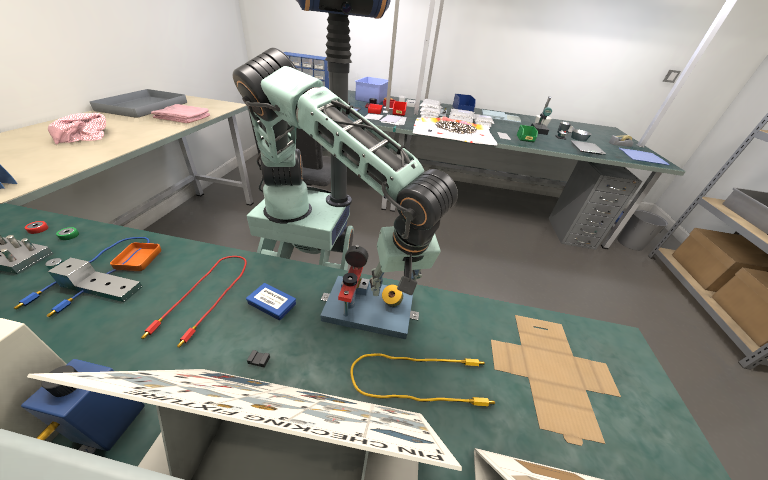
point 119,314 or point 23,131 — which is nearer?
point 119,314

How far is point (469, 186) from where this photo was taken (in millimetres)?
3159

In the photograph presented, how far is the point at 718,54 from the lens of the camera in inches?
89.38

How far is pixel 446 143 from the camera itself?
9.967 ft

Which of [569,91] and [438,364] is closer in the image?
[438,364]

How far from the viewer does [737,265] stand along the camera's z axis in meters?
1.836

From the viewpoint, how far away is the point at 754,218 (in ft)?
5.858

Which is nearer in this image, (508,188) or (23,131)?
(23,131)

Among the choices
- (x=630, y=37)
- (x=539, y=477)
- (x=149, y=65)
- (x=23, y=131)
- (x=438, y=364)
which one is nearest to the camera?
(x=539, y=477)

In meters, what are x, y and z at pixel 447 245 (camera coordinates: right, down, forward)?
(0.495, 0.043, 2.285)

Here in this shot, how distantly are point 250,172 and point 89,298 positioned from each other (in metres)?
2.518

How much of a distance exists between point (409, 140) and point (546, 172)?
1.452m

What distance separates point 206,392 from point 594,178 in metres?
2.580

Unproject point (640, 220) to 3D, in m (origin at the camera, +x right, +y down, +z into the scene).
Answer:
(2.056, -0.156, 2.350)

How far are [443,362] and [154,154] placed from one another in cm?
246.5

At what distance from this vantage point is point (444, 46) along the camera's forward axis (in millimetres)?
2557

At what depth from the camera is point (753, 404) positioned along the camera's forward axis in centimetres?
146.8

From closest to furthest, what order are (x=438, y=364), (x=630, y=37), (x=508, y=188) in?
(x=438, y=364)
(x=630, y=37)
(x=508, y=188)

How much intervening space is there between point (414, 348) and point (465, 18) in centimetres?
279.2

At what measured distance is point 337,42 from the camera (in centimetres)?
72.1

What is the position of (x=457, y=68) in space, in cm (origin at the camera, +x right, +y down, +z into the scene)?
(66.1, -154.1, 263.5)

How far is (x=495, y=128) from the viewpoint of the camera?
2.268 metres

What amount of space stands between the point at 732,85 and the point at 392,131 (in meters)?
2.806
